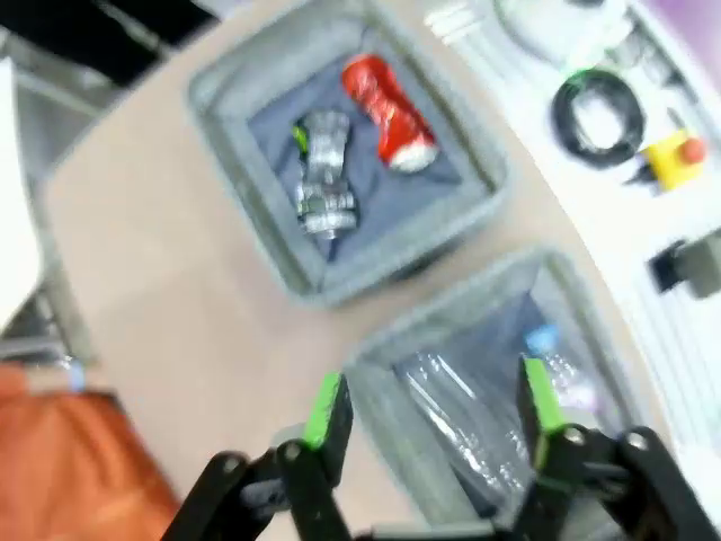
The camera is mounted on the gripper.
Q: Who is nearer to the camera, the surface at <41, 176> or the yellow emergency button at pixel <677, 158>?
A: The yellow emergency button at pixel <677, 158>.
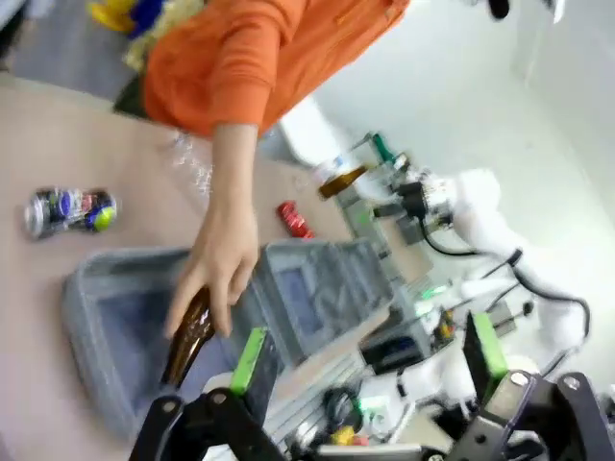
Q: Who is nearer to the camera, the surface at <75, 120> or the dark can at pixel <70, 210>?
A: The dark can at pixel <70, 210>.
